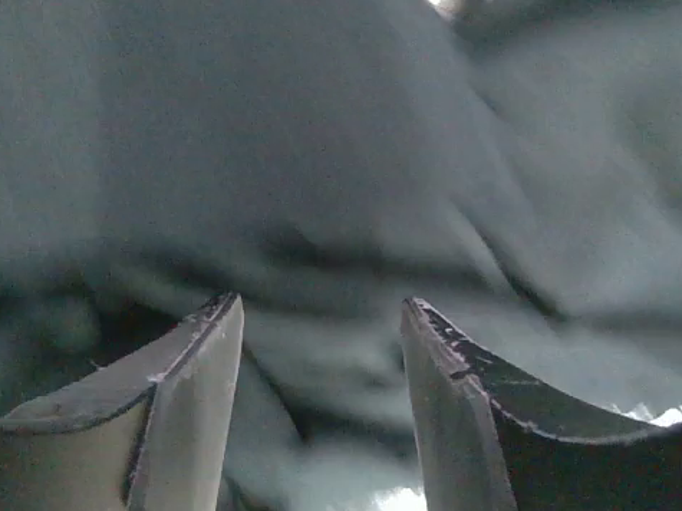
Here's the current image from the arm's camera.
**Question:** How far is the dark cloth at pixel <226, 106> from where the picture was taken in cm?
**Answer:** 17.3

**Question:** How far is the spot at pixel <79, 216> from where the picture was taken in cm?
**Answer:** 18.0

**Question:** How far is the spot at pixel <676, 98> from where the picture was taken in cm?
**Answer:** 21.2

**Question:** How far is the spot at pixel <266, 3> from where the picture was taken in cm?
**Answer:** 15.9

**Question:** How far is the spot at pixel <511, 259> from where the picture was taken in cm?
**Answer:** 23.6

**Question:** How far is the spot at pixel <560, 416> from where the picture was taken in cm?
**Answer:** 7.6

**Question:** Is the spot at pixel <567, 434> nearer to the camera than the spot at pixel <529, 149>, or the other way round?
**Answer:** spot at pixel <567, 434>

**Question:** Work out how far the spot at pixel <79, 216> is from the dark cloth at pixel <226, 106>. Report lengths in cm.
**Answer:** 6.0

